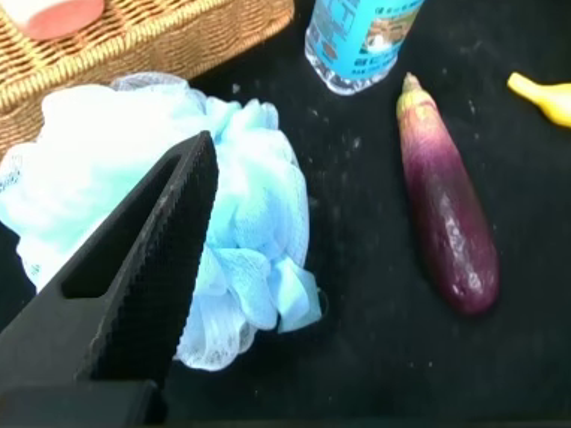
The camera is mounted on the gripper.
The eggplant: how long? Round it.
~7 inches
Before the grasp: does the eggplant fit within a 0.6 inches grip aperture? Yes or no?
No
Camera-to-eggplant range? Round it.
~11 inches
